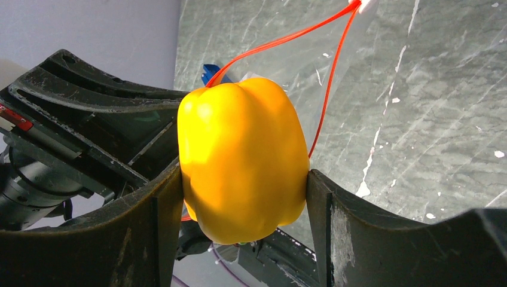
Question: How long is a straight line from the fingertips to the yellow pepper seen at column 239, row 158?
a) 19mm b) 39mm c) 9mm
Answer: b

